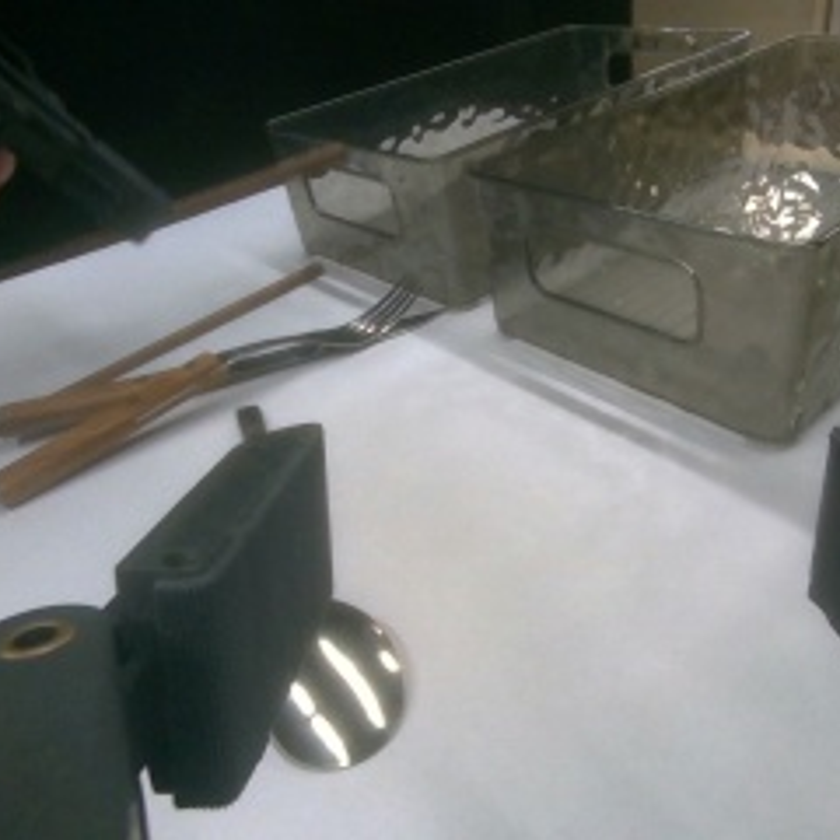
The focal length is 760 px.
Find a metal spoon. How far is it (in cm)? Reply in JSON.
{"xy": [337, 726], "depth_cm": 19.9}
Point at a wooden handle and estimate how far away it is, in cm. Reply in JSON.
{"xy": [92, 439], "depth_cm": 30.2}
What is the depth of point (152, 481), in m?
0.296
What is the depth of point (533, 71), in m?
0.549
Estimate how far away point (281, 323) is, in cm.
39.4
